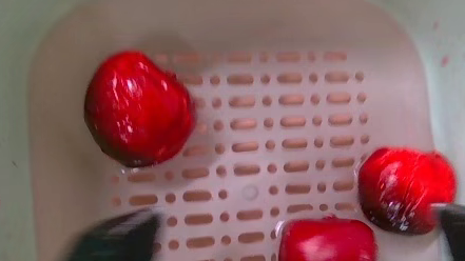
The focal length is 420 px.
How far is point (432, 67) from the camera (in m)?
0.142
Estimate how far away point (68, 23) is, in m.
0.130
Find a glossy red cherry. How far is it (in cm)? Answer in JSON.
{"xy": [139, 111], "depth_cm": 11.7}
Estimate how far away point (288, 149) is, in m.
0.142
